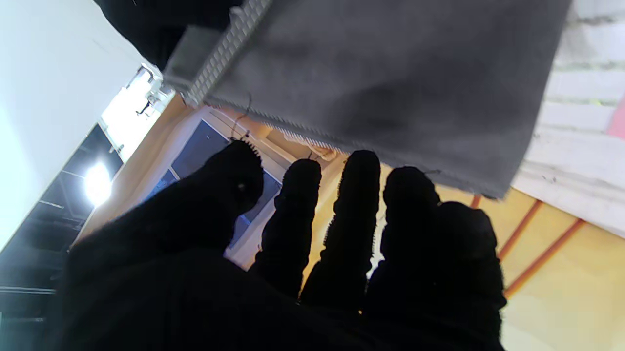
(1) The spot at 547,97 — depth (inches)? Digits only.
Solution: 10
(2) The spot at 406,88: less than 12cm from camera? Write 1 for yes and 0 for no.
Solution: 0
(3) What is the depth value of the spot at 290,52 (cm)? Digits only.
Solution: 16
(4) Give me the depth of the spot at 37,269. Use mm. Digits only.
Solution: 2407
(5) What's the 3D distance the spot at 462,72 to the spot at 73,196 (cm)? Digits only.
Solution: 436
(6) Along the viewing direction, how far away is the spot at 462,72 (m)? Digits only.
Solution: 0.15
